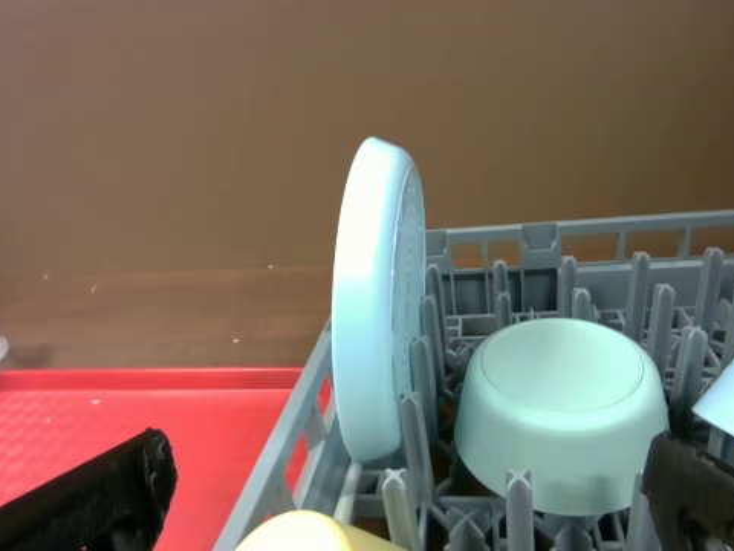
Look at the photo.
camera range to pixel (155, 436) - 93 millimetres
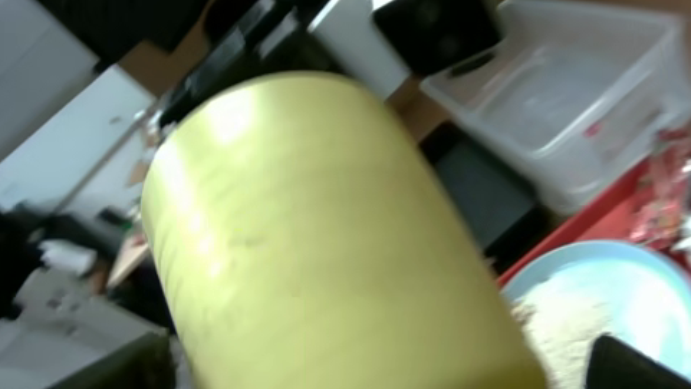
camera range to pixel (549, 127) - 580 millimetres
